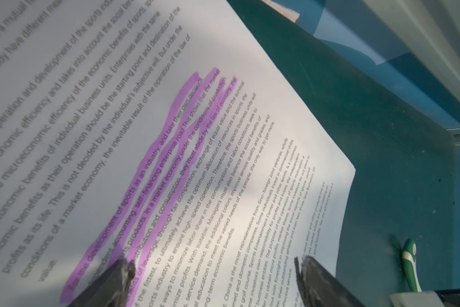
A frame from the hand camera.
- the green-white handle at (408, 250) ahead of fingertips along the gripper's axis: 119 mm
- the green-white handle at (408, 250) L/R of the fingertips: right
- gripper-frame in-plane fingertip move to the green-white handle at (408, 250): 279 mm to the right; 145 mm down
